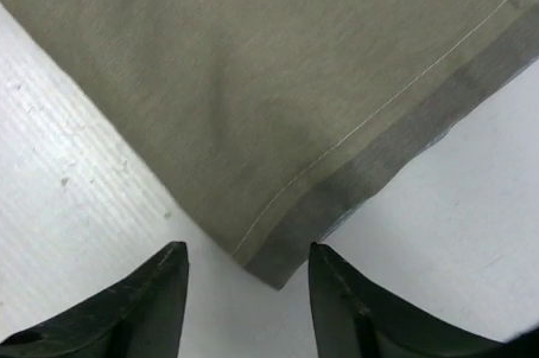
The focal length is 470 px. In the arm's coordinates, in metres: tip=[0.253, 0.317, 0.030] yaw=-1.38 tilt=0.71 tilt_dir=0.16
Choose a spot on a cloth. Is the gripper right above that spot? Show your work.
Cloth: pixel (278, 51)
Where the gripper would land: (246, 235)
Gap right in the image ~ 0.012 m
Gap up in the image ~ 0.065 m
Image right, in the arm's axes = (cos(yaw), sin(yaw)) = (cos(-1.38), sin(-1.38)) = (0.190, -0.982)
Image up, in the arm's axes = (-sin(yaw), cos(yaw)) = (0.982, 0.190)
Move = gap right * image right + gap up * image up = 0.012 * (0.190, -0.982) + 0.065 * (0.982, 0.190) = (0.066, 0.001) m
Goal = tip + move = (0.253, 0.317) + (0.066, 0.001) = (0.319, 0.318) m
Distance to move = sqrt(0.066**2 + 0.001**2) = 0.066 m
Lined up (within 0.02 m)? 0.066 >= 0.02, so no
